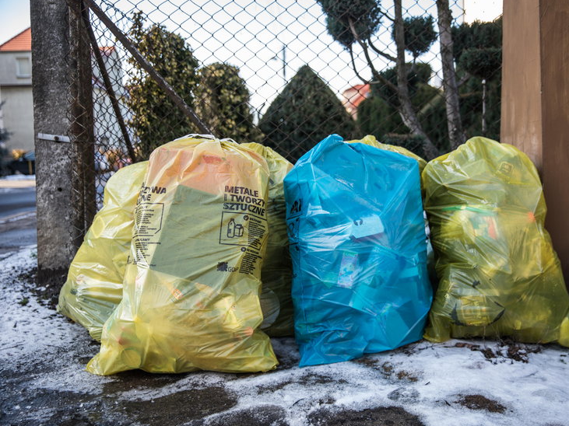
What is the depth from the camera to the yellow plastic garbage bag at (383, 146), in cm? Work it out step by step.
Edges: (350, 140), (422, 172)
Physical size parallel to the image plane: about 36.8 cm
Apparent size = sqrt((422 - 350)^2 + (172 - 140)^2) = 79 px
Focal length: about 460 px
Depth = focal length * physical size / apparent size = 460 * 36.8 / 79 = 214.3 cm
